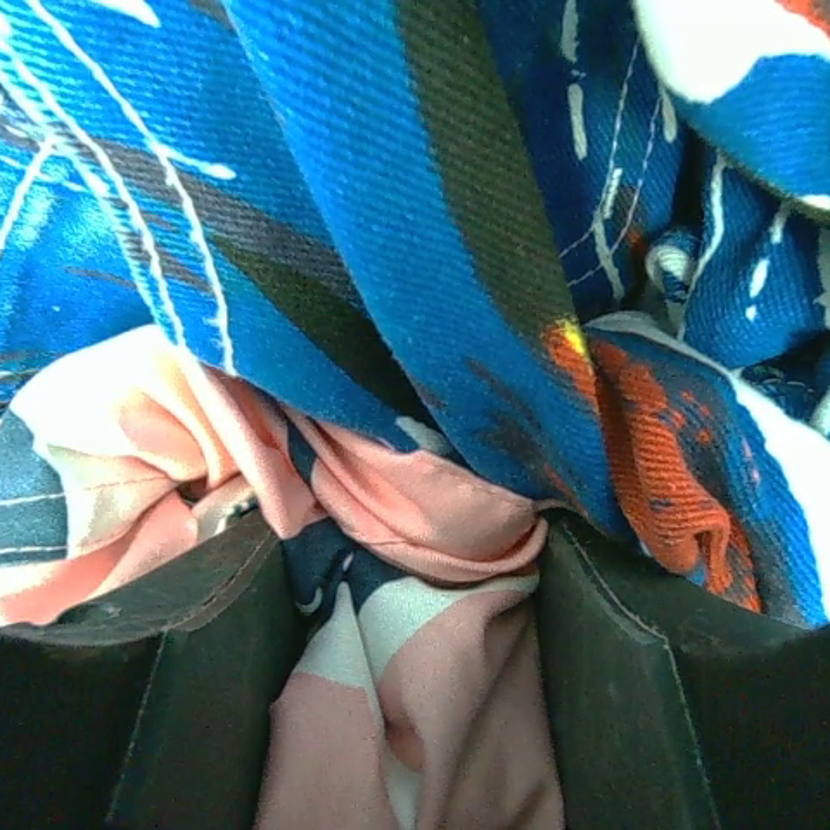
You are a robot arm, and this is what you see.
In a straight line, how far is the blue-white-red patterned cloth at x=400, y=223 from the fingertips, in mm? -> approx. 94 millimetres
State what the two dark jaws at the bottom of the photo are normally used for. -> Gripping and holding objects
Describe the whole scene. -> A close-up shows crumpled patterned fabric filling the view, with a ribbed blue cloth marked in white, dark and orange above a smoother pink, white and dark one. Two dark gripper jaws reach in from the bottom, with part of the pink fabric lying between them.
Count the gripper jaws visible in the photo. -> There are two gripper jaws.
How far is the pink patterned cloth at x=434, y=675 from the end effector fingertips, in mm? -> approx. 51 millimetres
